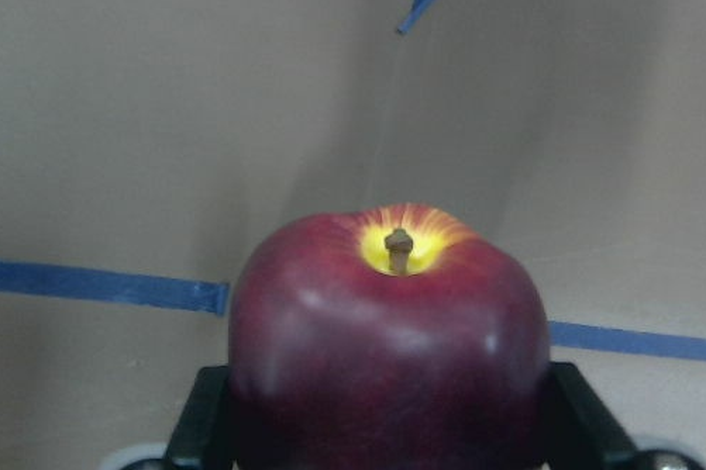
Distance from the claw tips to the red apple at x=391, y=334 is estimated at 2.7 cm.
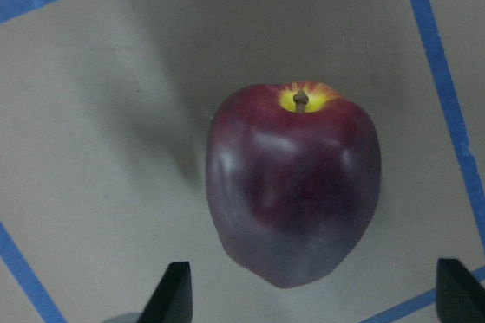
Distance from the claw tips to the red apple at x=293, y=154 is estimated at 4.9 cm.
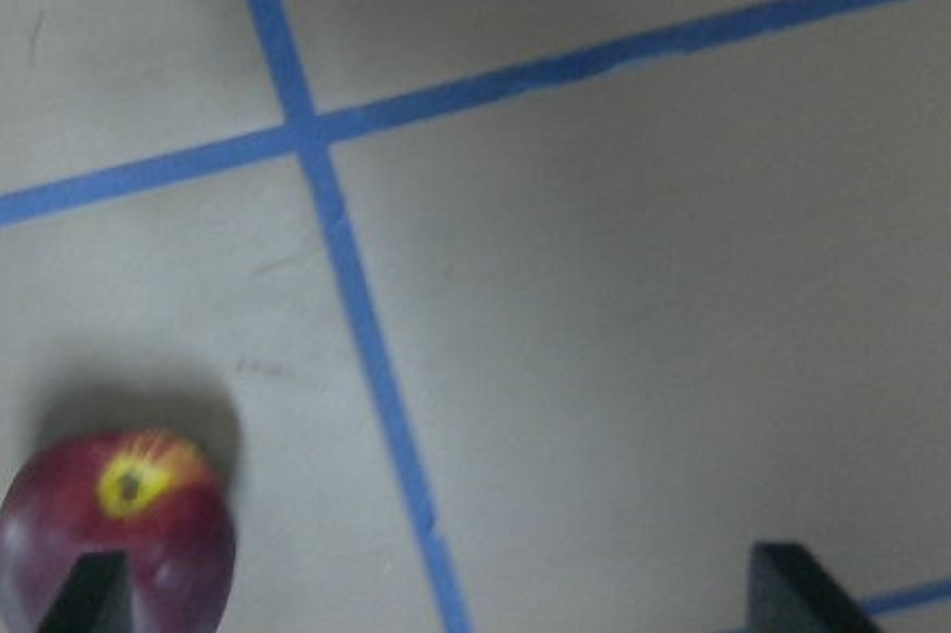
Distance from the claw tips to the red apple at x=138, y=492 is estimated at 16.9 cm.
